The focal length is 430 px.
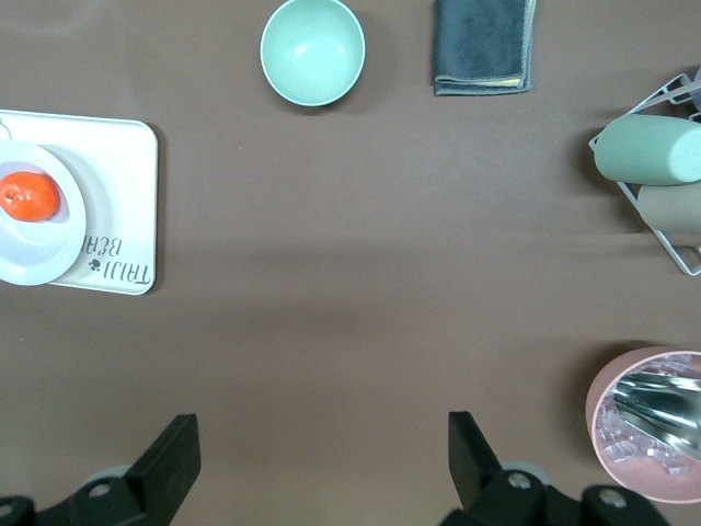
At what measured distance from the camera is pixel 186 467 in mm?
138

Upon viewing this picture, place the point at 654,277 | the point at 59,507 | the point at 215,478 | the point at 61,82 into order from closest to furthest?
the point at 59,507
the point at 654,277
the point at 61,82
the point at 215,478

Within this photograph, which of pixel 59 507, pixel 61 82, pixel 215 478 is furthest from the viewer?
pixel 215 478

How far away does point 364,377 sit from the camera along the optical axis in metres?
0.65

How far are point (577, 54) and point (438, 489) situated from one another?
0.65 meters

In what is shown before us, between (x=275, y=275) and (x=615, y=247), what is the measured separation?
479 mm

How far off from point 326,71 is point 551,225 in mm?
373

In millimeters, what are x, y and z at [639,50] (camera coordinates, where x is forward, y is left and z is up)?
(532, -362, 271)

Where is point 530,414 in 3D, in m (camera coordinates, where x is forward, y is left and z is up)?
(0.620, -0.261, -0.221)

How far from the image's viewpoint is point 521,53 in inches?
21.48

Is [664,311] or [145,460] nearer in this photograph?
[145,460]

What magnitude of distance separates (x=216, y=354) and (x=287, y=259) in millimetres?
196

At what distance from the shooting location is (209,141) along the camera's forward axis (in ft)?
2.04

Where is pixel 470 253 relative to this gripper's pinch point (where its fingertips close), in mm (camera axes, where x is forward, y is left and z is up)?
(434, -176, 75)

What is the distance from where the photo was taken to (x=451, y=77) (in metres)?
0.56

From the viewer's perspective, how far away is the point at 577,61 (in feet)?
1.78

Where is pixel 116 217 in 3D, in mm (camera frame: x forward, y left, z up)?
(656, 368, 73)

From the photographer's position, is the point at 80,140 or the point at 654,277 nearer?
the point at 654,277

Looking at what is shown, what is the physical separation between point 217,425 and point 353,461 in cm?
22.9

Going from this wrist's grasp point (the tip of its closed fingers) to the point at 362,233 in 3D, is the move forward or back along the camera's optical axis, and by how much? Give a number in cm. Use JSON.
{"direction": "forward", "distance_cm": 45.0}

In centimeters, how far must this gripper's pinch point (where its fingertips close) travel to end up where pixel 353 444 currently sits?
54.8

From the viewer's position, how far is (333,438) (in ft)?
2.19

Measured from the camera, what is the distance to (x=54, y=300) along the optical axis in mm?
695

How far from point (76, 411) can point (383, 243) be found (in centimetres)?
60.1

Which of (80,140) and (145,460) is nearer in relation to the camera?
(145,460)

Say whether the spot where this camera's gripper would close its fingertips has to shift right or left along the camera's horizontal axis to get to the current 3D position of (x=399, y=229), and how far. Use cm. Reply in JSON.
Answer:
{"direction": "right", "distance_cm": 7.6}

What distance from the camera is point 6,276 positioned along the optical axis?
68.7 centimetres
